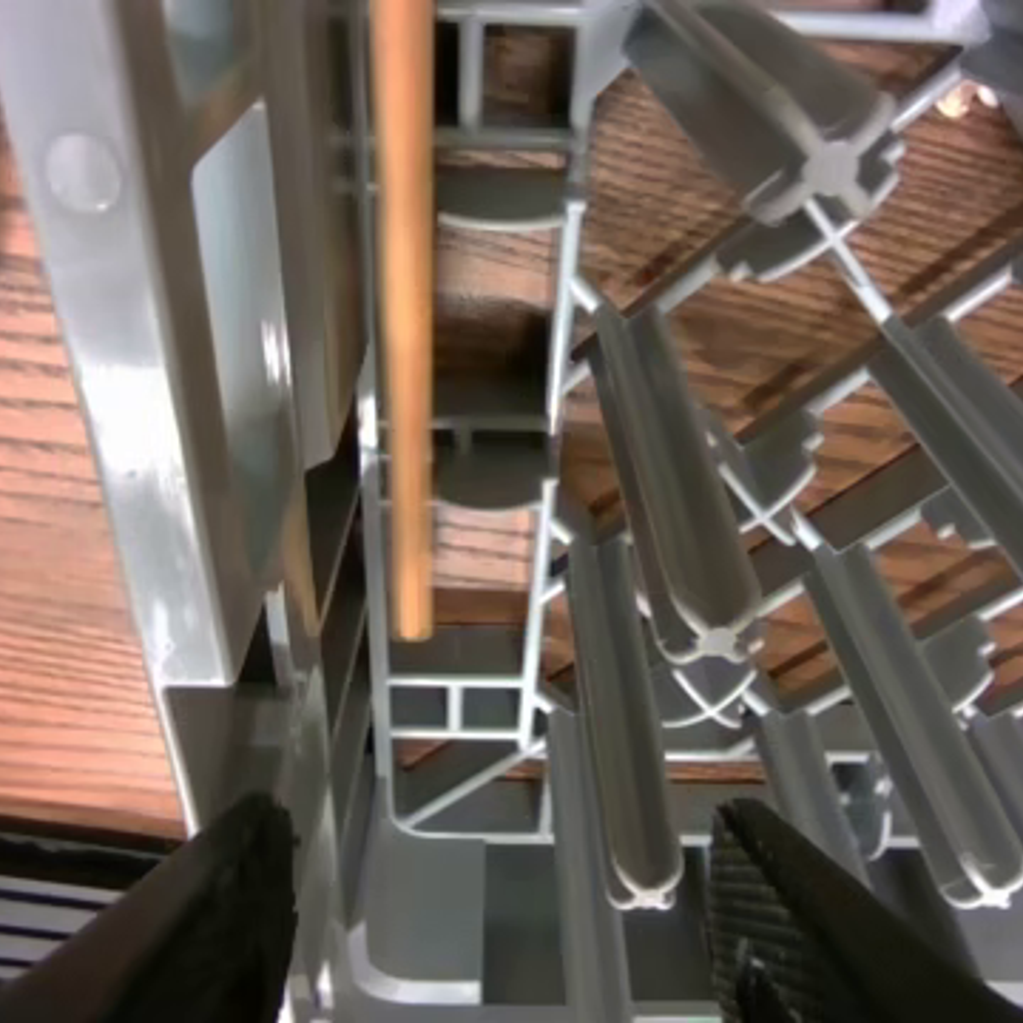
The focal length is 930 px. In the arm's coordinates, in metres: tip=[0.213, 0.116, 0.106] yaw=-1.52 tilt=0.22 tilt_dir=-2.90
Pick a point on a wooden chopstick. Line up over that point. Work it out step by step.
Wooden chopstick: at (404, 314)
Spot straight below the gripper: (477, 361)
Error right in the image ≈ -0.012 m
Error up in the image ≈ 0.021 m
Image right, in the arm's axes = (cos(yaw), sin(yaw)) = (cos(-1.52), sin(-1.52)) = (0.051, -0.999)
Image up, in the arm's axes = (-sin(yaw), cos(yaw)) = (0.999, 0.051)
Move = error right · image right + error up · image up = -0.012 · (0.051, -0.999) + 0.021 · (0.999, 0.051) = (0.020, 0.013) m
New position = tip + move = (0.213, 0.116) + (0.020, 0.013) = (0.233, 0.129) m
Length of the move = √(0.020² + 0.013²) = 0.024 m
Lined up to begin with (within 0.02 m)? 0.024 ≥ 0.02, so no
